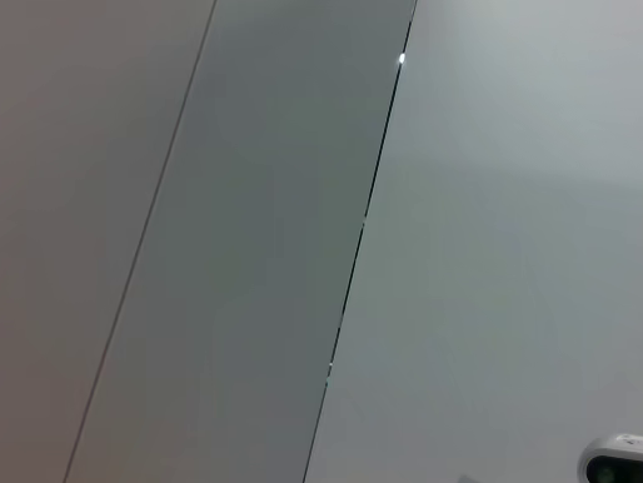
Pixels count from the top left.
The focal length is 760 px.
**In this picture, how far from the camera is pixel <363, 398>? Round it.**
around 96 centimetres

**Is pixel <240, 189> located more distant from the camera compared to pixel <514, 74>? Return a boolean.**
false

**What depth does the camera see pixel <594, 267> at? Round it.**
around 91 centimetres

